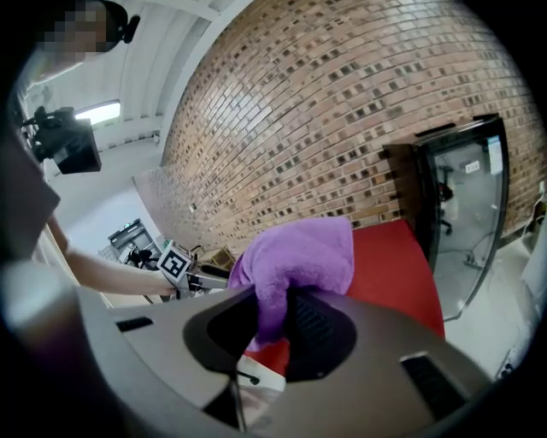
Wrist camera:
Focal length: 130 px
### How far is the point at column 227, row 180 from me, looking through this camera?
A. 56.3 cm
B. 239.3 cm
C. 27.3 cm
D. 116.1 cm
D

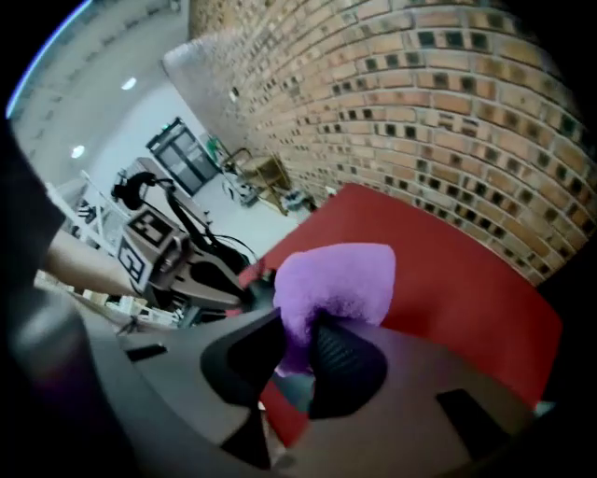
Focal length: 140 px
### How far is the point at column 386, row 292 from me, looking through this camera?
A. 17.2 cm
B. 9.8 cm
B

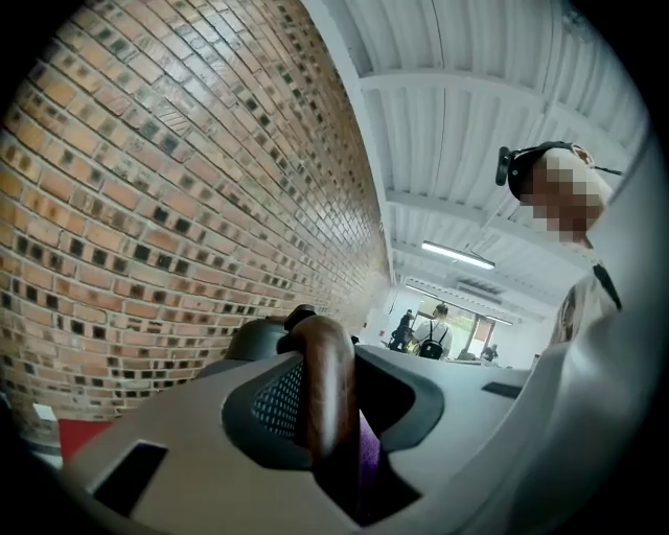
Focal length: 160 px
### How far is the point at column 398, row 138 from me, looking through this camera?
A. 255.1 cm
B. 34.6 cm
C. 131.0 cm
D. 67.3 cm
C

